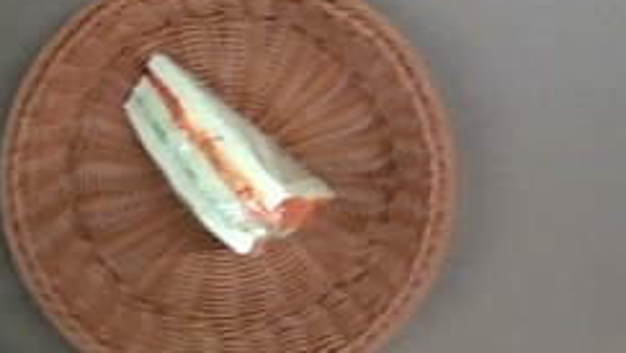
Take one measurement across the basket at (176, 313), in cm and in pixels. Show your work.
Real span ≈ 29.2 cm
Edges: (1, 180), (454, 180)
Span in pixels = 454 - 1 = 453 px
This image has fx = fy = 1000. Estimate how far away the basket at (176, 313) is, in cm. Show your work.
Depth = focal length * real span / span in pixels = 1000 * 29.2 / 453 = 64.5 cm
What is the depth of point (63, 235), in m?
0.673
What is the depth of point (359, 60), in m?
0.658
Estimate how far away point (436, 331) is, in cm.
71.4
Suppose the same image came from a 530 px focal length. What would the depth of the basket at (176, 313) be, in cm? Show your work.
Depth = focal length * real span / span in pixels = 530 * 29.2 / 453 = 34.2 cm
